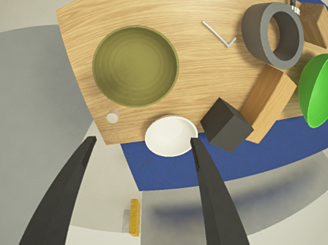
[request] Should the end effector go left or right so it's aligned with the roll of tape located at 259,34?
[reply] right
[request] How far forward is the roll of tape located at 259,34, measured from the fingertips along where the gripper points in inches? Leave out the unit.
[reply] 3.8
[request] Approach-axis distance from fingertips to the cap located at 113,115, please. [inches] Leave out the unit.
[reply] 4.9
[request] What depth does the camera see the block located at 225,126 at in inches? Leave out the unit.
[reply] 7.6
